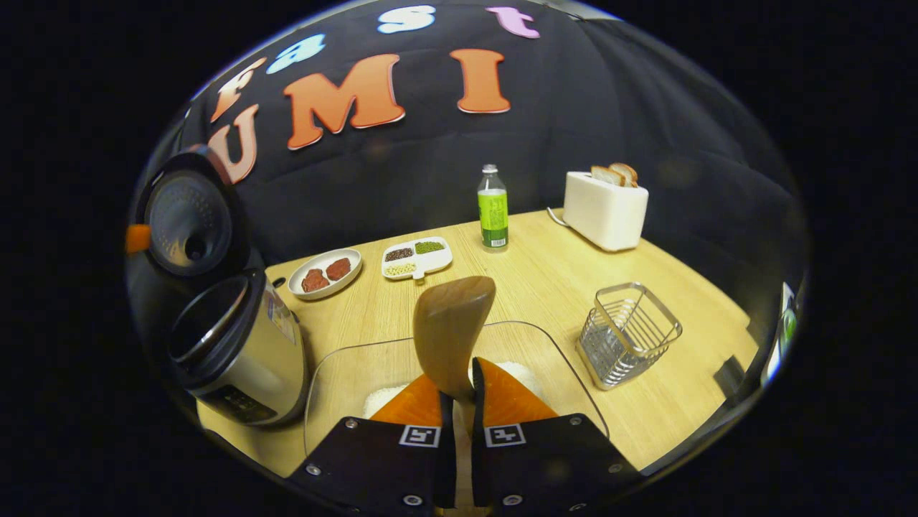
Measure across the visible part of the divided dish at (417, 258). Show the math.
True span ≈ 16.0 cm
Opposite edges: (382, 267), (451, 252)
Apparent span = √((451 - 382)² + (267 - 252)²) = 71 px
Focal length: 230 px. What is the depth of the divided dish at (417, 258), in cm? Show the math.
Distance = focal length · true span / apparent span = 230 · 16.0 / 71 = 51.8 cm
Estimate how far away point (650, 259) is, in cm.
38.4
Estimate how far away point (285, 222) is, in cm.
60.4
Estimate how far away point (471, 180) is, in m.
0.645
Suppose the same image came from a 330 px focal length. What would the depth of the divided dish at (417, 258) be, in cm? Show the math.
Distance = focal length · true span / apparent span = 330 · 16.0 / 71 = 74.4 cm
